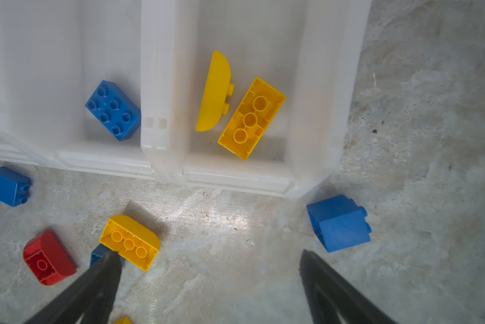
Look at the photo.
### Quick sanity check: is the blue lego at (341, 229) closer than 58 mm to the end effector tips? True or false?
False

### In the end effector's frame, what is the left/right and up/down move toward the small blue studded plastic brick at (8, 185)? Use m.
Left: 0.244 m / down: 0.045 m

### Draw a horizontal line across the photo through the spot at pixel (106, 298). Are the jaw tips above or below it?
Above

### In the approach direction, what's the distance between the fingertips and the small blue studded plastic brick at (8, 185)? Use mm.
121 mm

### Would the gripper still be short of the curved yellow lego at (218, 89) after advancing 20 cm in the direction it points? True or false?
False

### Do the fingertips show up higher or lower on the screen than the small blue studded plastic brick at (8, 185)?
Lower

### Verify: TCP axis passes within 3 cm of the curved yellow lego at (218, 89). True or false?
False

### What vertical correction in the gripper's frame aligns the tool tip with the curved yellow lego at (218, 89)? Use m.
Up: 0.059 m

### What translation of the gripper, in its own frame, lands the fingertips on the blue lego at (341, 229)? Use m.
Right: 0.117 m / down: 0.051 m / forward: 0.068 m

